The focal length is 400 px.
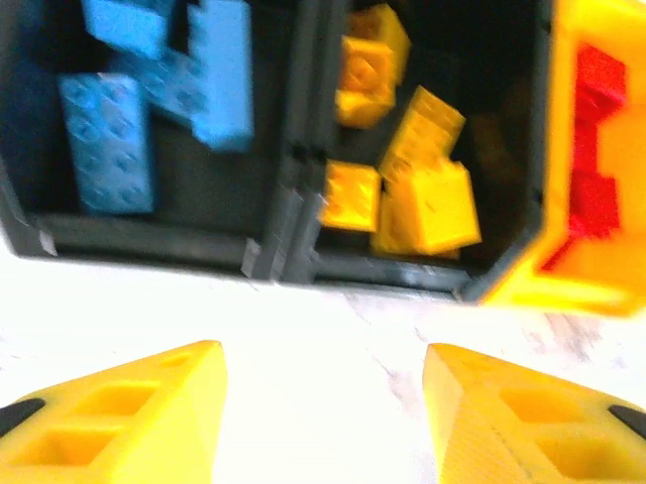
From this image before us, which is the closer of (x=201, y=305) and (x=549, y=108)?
(x=549, y=108)

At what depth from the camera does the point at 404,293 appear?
0.729 ft

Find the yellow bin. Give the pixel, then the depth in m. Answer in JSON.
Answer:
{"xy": [560, 292], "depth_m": 0.236}

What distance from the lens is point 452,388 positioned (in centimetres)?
7.5

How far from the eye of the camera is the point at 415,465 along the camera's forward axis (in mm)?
249

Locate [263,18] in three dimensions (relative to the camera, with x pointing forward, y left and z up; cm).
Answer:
(24.1, 3.5, 13.6)

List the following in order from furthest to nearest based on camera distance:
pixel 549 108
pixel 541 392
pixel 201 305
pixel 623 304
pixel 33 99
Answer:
pixel 623 304 > pixel 201 305 > pixel 549 108 > pixel 33 99 > pixel 541 392

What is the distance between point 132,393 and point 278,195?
0.344 feet

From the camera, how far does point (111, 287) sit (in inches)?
8.41

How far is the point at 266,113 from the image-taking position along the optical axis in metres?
0.238

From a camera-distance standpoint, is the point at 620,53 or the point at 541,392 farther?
the point at 620,53

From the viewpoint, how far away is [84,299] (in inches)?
8.26

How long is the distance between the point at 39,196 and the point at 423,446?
0.255 meters

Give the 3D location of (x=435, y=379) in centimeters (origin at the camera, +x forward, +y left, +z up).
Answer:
(8.6, -2.5, -3.1)

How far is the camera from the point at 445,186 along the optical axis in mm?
201

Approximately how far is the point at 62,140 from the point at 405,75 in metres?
0.203

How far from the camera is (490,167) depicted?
0.727 ft
